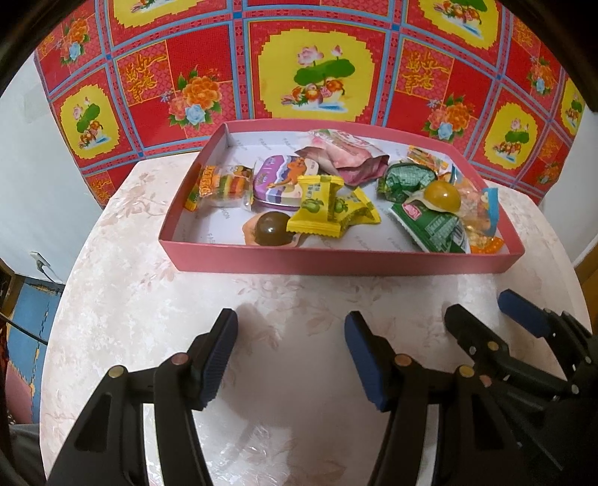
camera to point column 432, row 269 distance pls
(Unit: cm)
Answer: 13.2 cm or so.
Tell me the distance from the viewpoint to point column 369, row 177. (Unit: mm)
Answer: Depth: 183 mm.
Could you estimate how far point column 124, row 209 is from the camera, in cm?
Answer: The camera is 17.8 cm from point column 124, row 209.
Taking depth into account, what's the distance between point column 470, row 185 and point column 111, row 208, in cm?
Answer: I'd say 36.9 cm.
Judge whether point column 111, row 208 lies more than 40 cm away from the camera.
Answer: No
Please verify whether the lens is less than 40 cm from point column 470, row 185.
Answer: Yes
